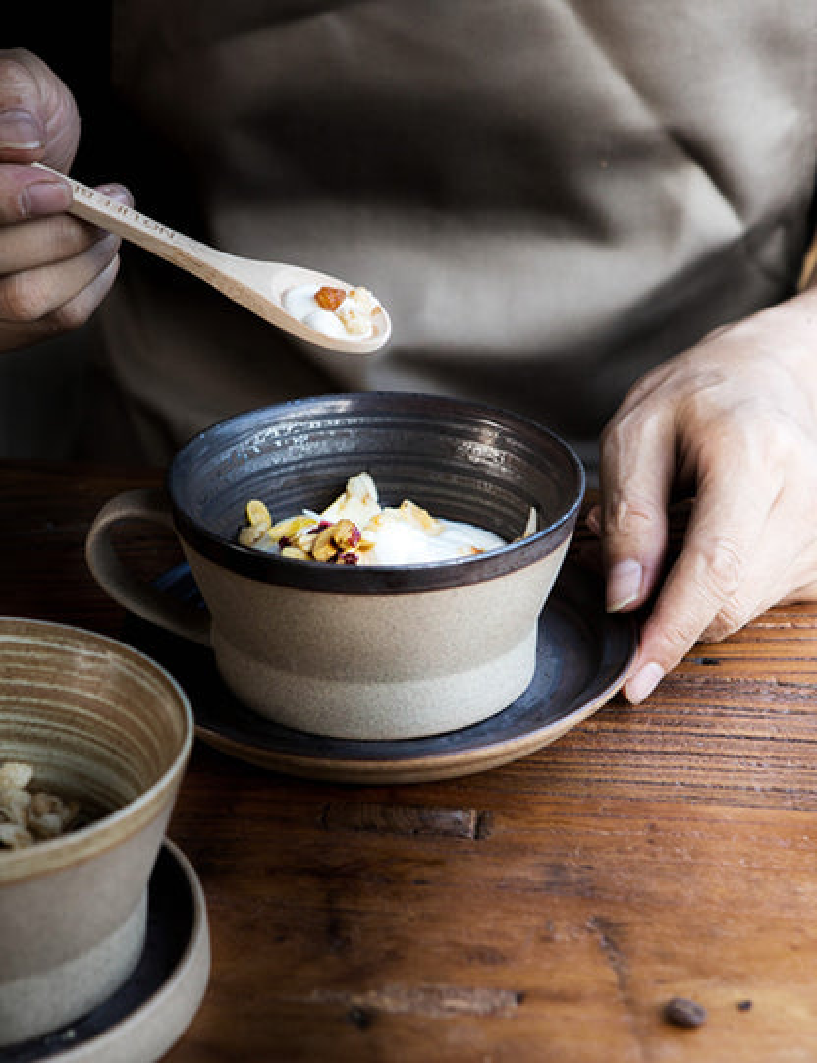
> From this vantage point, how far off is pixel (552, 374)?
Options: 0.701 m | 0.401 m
0.701 m
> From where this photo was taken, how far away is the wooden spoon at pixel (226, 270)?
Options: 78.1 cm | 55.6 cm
55.6 cm
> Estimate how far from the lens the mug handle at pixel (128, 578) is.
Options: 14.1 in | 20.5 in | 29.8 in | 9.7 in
20.5 in
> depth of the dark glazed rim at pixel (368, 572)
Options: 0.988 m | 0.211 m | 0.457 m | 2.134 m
0.457 m
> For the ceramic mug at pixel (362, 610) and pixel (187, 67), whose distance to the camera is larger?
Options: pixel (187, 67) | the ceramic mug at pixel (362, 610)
pixel (187, 67)
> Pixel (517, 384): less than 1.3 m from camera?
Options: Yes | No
Yes
